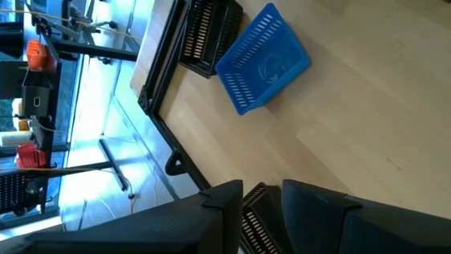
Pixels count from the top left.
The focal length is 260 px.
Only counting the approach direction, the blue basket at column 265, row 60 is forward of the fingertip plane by 41.7 cm.
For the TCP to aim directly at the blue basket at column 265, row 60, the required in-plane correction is 3.6 cm right and 4.2 cm up.
